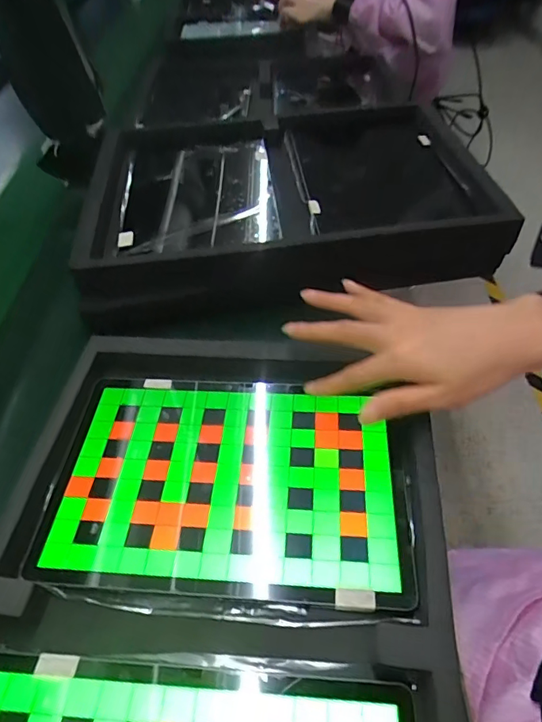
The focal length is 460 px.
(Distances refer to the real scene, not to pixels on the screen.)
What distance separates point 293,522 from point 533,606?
24.0cm

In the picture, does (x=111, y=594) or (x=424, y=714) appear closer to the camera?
(x=424, y=714)

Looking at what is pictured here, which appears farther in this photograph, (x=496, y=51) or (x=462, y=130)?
(x=496, y=51)

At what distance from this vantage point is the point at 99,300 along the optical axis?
17.38 inches

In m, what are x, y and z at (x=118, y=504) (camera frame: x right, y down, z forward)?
(-0.108, 0.102, 0.328)

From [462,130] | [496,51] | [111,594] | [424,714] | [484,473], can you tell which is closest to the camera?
[424,714]

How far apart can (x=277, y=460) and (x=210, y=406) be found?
75 mm

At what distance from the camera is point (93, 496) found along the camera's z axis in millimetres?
333

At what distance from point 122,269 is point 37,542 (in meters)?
0.236

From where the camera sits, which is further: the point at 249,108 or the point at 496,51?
the point at 496,51

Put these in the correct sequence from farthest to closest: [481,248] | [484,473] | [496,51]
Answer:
[496,51] > [484,473] > [481,248]

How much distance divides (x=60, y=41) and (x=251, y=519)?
0.532 meters

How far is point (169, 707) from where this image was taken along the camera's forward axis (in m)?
0.251

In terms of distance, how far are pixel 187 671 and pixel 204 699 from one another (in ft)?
0.055

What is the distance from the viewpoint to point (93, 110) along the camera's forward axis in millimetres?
557

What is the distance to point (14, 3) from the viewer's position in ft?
1.555

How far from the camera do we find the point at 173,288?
0.443 meters

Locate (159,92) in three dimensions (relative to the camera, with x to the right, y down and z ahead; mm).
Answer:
(-190, -456, 782)

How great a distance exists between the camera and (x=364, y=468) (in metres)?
0.335

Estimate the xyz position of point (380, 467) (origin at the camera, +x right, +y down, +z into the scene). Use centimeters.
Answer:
(8.0, 7.8, 33.5)

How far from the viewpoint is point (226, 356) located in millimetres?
394

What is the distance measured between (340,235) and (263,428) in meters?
0.195

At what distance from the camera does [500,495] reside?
3.564 feet
